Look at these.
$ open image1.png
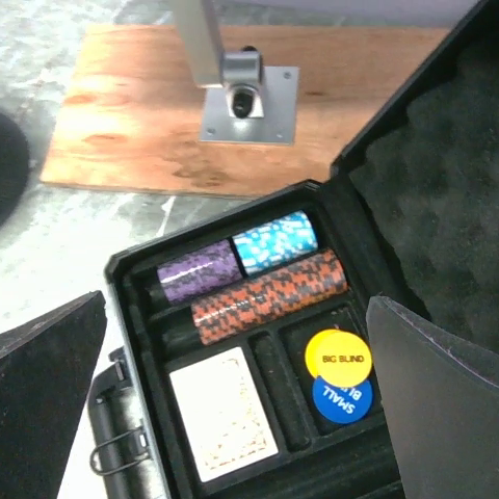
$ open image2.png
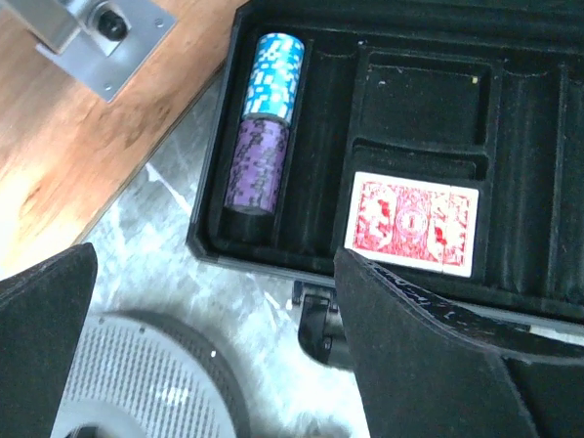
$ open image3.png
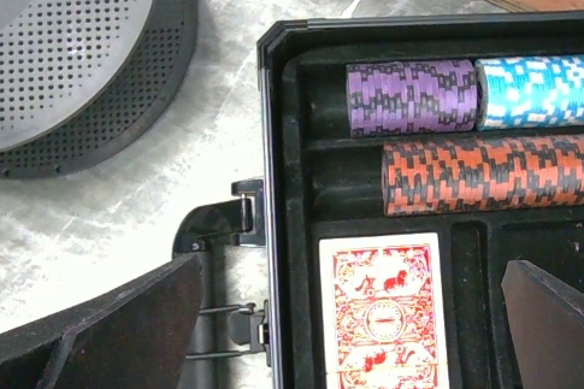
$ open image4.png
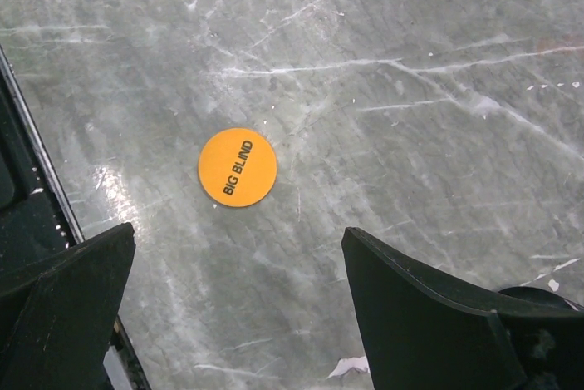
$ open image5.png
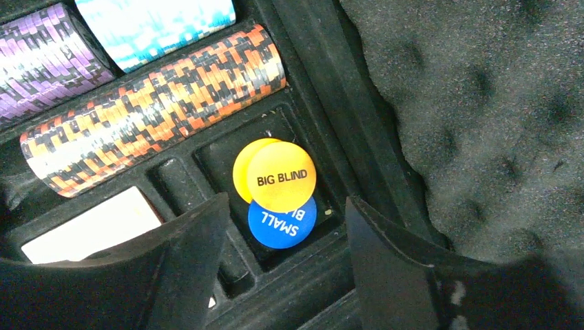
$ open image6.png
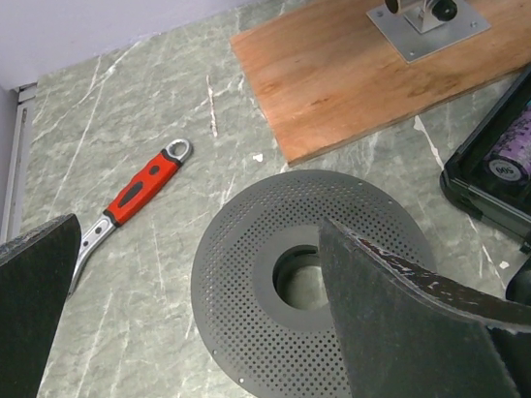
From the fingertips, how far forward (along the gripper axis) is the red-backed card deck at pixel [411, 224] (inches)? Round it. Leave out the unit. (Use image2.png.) 4
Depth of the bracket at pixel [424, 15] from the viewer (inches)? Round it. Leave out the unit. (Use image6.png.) 18
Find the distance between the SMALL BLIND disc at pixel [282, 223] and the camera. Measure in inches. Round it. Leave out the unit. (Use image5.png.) 8
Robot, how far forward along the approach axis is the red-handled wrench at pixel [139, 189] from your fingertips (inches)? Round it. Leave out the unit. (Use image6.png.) 9
